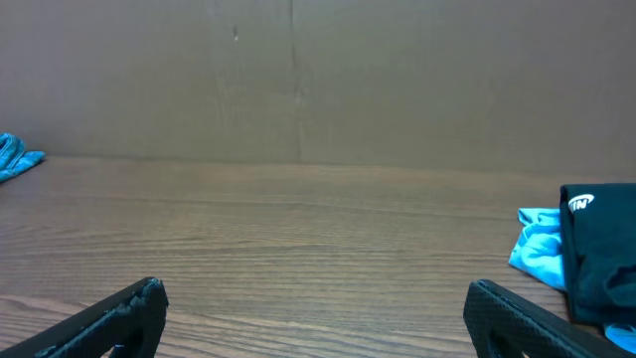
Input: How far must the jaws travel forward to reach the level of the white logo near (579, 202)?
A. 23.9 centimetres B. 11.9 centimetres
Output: A
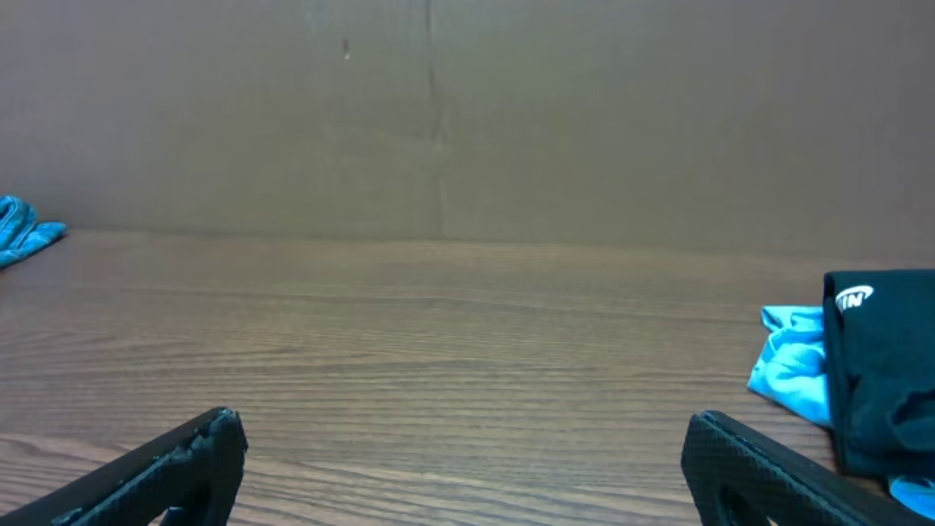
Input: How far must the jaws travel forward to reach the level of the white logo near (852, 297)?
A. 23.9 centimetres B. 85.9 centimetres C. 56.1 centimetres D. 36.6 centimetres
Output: A
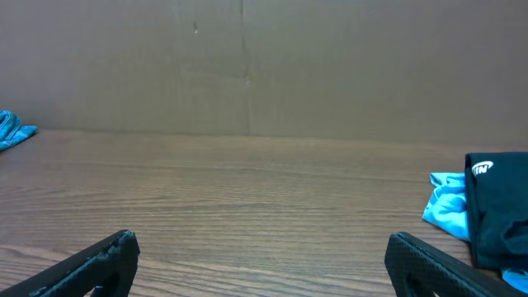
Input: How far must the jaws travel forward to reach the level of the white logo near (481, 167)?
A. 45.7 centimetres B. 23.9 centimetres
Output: B
